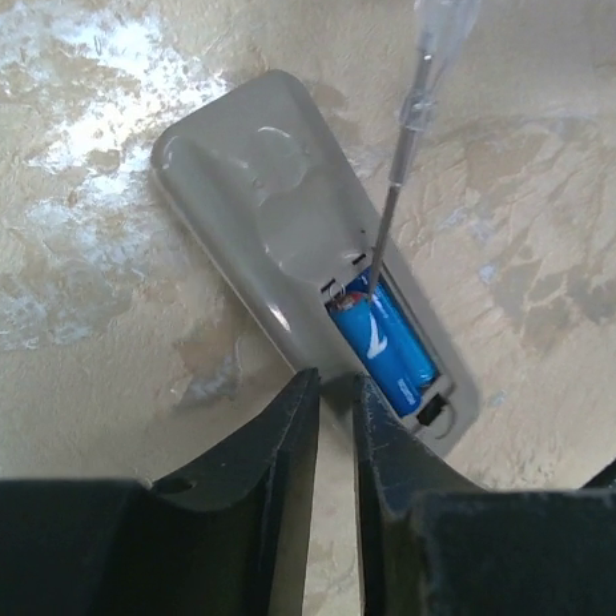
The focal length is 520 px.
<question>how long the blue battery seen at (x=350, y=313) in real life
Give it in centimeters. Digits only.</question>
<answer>4.2</answer>
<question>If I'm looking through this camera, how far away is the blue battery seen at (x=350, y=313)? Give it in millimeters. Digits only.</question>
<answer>151</answer>
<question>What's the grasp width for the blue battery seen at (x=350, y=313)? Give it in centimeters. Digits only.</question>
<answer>1.1</answer>
